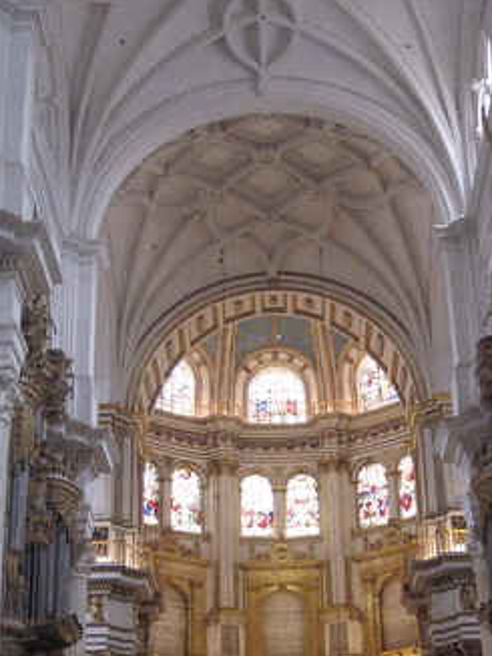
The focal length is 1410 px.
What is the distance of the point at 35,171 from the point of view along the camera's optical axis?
73.5ft

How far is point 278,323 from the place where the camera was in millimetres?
40840

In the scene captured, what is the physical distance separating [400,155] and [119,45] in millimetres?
5571

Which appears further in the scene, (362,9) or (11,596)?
(362,9)

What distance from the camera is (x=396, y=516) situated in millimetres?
38416

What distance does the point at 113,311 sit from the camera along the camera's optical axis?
32.9 meters

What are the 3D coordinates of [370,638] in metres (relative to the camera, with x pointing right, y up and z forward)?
(3.35, -8.38, 37.56)

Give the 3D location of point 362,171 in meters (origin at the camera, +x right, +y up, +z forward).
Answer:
(2.68, 3.58, 32.68)

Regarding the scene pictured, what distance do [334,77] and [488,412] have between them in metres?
8.35

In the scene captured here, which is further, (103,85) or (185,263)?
(185,263)

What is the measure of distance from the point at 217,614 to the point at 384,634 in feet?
14.9

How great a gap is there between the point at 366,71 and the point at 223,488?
52.9 ft

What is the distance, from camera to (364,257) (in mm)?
34645

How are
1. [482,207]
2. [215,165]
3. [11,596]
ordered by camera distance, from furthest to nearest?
1. [215,165]
2. [482,207]
3. [11,596]

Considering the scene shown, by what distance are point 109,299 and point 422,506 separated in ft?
29.5

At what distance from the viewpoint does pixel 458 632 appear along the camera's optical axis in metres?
29.5

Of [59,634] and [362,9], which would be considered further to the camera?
[362,9]

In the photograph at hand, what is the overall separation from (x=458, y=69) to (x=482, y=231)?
10.7ft

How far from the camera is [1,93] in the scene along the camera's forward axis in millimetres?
18751

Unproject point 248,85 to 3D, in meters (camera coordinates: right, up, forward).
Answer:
(0.04, 4.69, 27.70)

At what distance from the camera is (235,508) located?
39.5 m

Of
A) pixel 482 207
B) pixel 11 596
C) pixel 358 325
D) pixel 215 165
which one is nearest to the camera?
pixel 11 596

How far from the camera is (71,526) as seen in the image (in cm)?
2191
